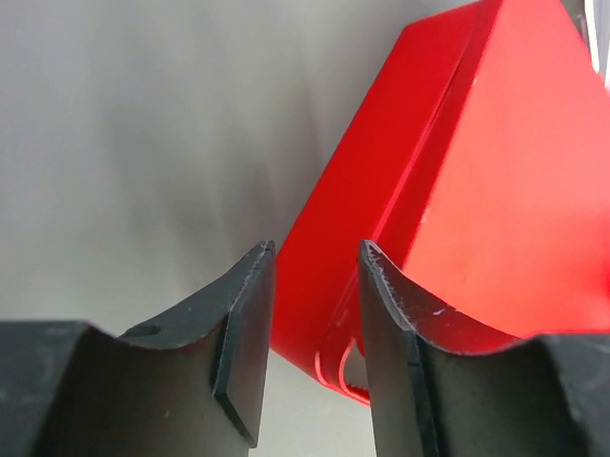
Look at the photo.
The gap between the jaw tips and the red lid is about 86 millimeters.
